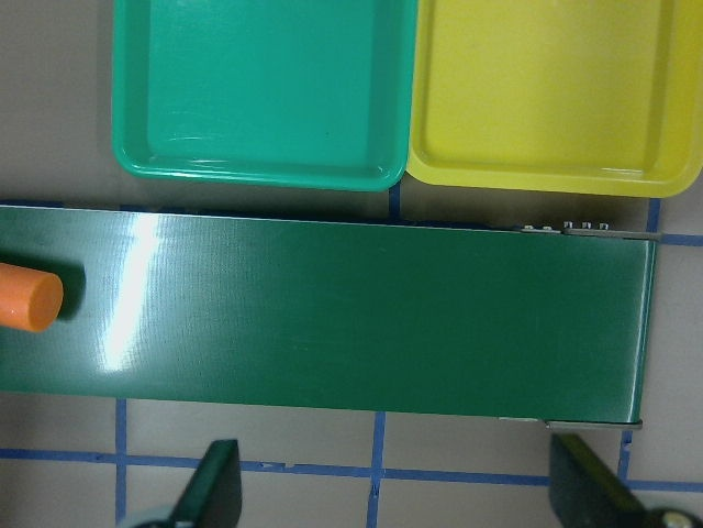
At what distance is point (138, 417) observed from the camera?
0.485 meters

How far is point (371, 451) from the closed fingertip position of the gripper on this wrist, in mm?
350

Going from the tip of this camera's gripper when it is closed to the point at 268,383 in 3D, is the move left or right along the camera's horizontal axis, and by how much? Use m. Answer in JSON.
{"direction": "left", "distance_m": 0.081}

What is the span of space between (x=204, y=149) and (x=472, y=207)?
24.6 centimetres

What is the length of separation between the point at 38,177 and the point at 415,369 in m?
0.376

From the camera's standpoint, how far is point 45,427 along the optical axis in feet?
1.596

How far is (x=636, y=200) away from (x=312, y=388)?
13.19 inches

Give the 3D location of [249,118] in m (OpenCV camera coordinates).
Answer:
(-0.092, -0.129, 0.452)

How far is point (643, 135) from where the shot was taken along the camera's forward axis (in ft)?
1.493

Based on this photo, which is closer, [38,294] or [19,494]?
[38,294]

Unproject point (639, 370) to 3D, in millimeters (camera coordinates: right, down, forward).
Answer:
(232, 86, 413)

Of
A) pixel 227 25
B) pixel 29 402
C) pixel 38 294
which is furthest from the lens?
pixel 29 402

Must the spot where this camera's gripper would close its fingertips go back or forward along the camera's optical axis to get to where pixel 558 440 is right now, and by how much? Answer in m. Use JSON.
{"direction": "back", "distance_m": 0.020}

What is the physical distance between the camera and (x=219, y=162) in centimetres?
45.3

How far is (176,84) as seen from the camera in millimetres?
449

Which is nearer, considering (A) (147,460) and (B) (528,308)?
(B) (528,308)

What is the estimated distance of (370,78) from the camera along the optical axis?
446mm

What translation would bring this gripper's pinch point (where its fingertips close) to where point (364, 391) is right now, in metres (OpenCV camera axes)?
(-0.003, 0.045, 0.254)

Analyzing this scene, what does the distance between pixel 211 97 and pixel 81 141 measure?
12.4 centimetres

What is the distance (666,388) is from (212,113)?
1.613ft

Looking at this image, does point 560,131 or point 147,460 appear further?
point 147,460

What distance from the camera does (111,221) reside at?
40.1 cm

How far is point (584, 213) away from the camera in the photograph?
0.466m

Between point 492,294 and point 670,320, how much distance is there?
0.201m

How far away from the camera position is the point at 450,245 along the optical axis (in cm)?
40.1

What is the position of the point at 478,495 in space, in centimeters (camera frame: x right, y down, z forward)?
(12.0, 22.4, 49.4)

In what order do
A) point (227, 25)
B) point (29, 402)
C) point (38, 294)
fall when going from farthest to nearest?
1. point (29, 402)
2. point (227, 25)
3. point (38, 294)
